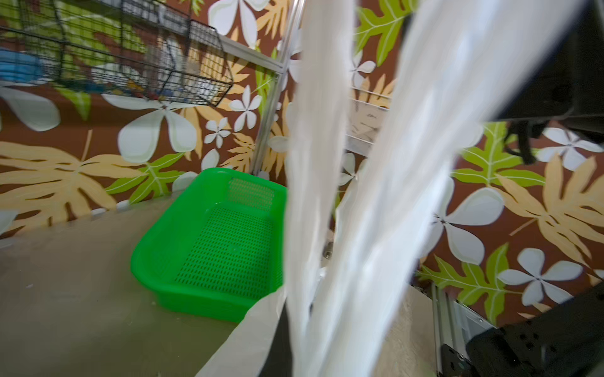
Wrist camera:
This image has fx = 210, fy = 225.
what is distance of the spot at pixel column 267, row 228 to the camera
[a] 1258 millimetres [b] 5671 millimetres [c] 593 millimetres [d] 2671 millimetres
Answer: c
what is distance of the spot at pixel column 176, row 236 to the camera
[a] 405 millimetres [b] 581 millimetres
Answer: a
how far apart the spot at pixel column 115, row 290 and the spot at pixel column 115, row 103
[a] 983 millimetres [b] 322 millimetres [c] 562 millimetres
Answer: b
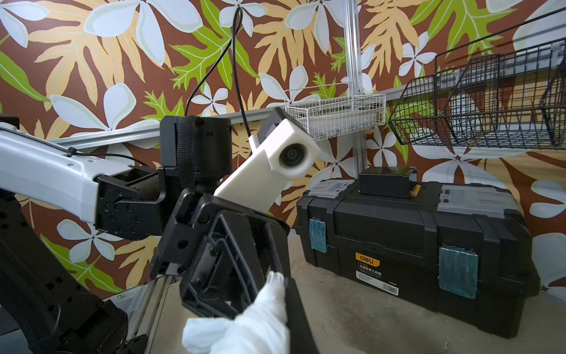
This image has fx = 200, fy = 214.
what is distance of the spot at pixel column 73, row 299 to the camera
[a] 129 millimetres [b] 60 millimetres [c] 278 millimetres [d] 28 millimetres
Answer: c
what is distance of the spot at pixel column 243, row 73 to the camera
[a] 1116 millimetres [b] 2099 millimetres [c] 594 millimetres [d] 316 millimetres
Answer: c
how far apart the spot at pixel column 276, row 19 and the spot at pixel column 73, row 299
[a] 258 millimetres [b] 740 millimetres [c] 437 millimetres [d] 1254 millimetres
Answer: b
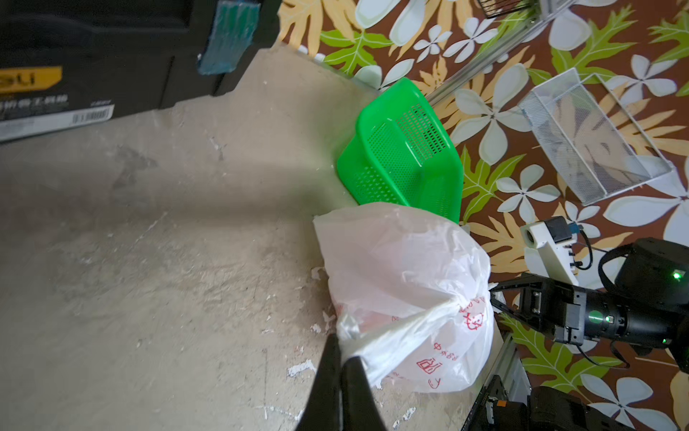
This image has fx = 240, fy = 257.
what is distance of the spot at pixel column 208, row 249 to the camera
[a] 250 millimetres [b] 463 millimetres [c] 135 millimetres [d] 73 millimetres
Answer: a
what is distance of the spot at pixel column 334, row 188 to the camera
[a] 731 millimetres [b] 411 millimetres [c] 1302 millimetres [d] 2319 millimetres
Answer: b
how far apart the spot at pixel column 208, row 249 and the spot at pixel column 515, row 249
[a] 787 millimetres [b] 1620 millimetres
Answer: a
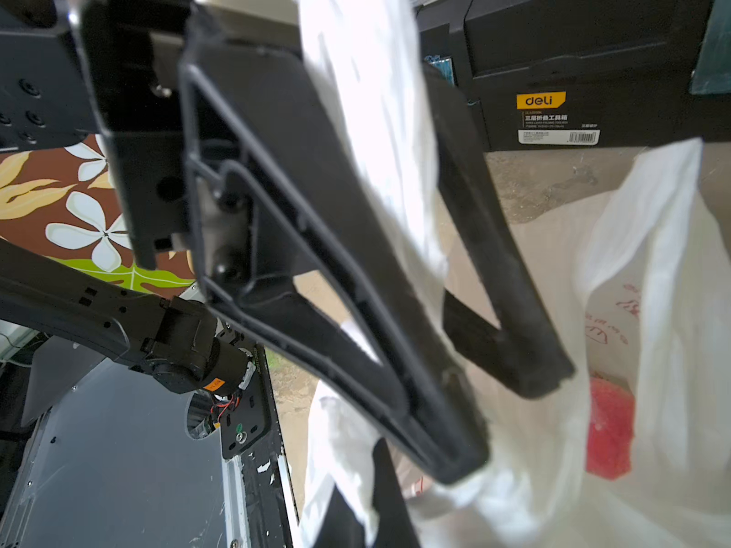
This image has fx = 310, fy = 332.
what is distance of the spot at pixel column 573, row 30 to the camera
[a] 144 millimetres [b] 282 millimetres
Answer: b
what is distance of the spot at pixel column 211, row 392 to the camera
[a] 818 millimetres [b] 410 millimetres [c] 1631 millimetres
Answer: b
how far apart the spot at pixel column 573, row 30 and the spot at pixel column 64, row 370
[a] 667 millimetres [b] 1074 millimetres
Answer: b
